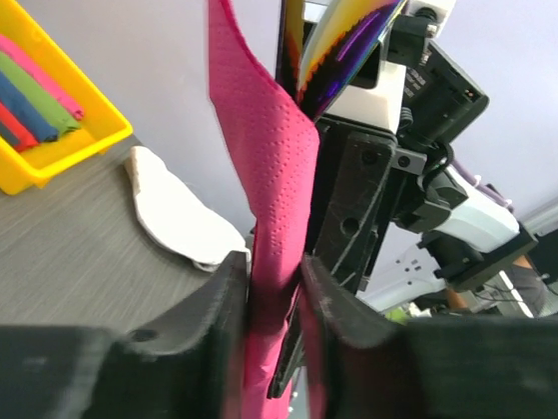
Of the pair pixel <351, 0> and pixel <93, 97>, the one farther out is pixel <93, 97>.
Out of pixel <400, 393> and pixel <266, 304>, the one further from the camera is pixel <266, 304>.
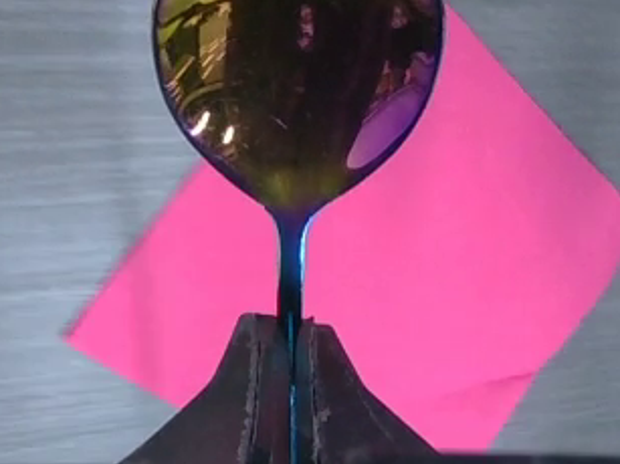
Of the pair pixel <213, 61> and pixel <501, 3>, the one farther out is pixel <501, 3>.
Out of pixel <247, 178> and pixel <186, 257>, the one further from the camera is pixel <186, 257>.
